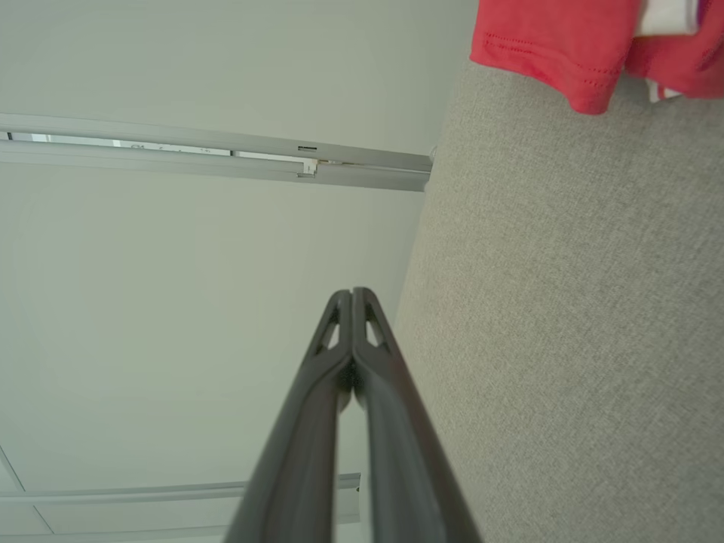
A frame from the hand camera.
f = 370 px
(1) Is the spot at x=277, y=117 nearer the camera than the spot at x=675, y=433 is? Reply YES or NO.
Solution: NO
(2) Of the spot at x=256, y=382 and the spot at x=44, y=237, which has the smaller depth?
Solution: the spot at x=44, y=237
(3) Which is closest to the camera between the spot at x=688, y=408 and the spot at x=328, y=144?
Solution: the spot at x=688, y=408
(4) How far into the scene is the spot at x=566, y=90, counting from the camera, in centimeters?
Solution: around 17.5 cm
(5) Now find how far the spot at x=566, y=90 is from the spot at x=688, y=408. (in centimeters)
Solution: around 14.8 cm
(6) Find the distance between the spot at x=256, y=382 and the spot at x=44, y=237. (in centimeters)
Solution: around 50.1 cm
